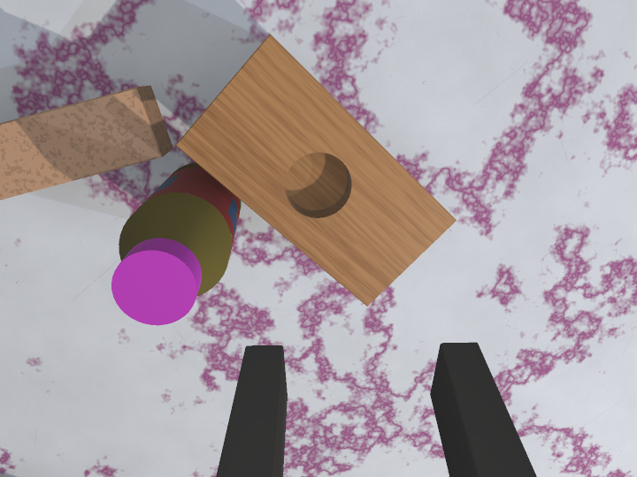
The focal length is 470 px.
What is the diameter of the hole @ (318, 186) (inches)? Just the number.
1.3

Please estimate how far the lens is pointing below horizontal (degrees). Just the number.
70

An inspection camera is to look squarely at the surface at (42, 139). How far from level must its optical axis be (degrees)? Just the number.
90

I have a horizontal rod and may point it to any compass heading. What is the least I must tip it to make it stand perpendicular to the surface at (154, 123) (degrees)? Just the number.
1

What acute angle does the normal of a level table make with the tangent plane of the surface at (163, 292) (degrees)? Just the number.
90

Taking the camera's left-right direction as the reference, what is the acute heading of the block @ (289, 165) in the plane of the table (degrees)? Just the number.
43

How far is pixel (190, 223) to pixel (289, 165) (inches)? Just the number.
2.3

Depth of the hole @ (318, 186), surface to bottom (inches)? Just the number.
0.5

